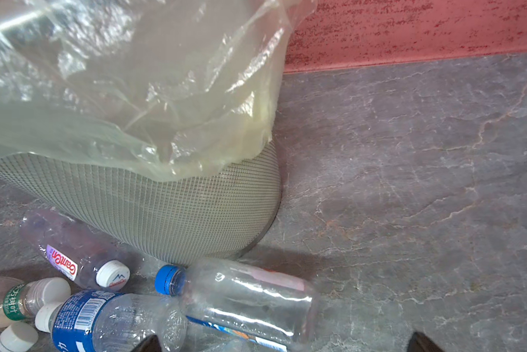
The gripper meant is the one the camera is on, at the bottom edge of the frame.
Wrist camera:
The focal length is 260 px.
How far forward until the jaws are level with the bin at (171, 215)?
14 cm

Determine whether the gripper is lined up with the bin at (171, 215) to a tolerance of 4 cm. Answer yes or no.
No

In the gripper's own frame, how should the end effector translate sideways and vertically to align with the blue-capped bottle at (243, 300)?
3 cm to the left, 11 cm down

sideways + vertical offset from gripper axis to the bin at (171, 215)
9 cm to the left, 3 cm down

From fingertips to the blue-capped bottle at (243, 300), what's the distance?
17 cm

